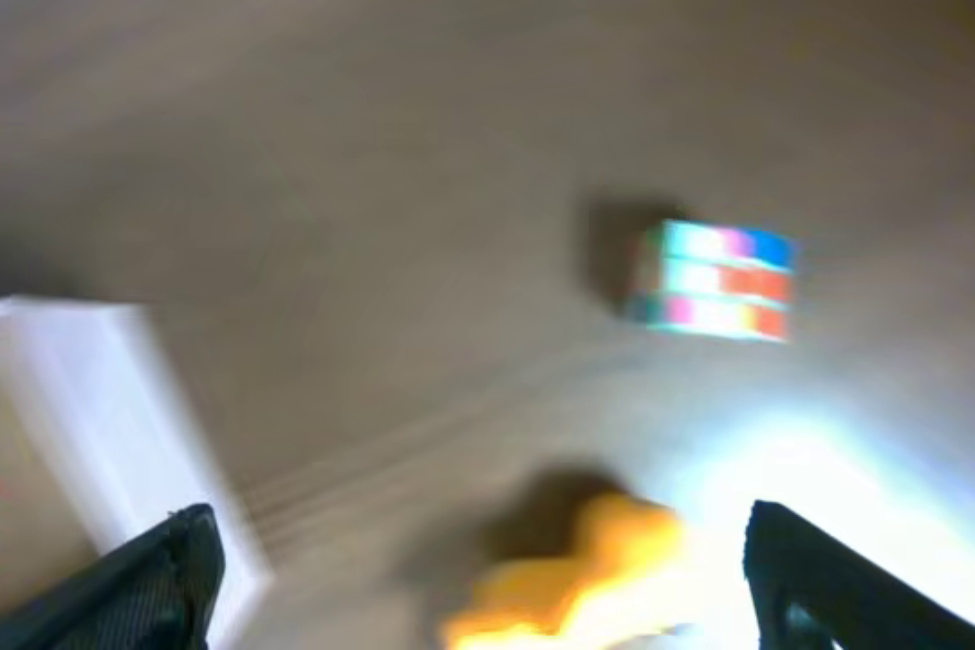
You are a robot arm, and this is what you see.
With y measured downward from the top of the image, whose center has the higher y number, the colour-tiled puzzle cube at (712, 271) or the orange toy?
[A] the colour-tiled puzzle cube [B] the orange toy
[B] the orange toy
Suppose the colour-tiled puzzle cube at (712, 271) moved straight down the image without any sideways drift. Would it end up in the right half of the frame?
[A] no [B] yes
[B] yes
Plotting raw top-origin pixel (x, y) centers on a standard y-up chart, which point sits nearer the chart's top, the orange toy or the colour-tiled puzzle cube at (712, 271)?
[A] the orange toy [B] the colour-tiled puzzle cube
[A] the orange toy
When the gripper slides sideways to push the orange toy, which side of the gripper trails, left or right, from the camera's view?
[A] right [B] left
[B] left
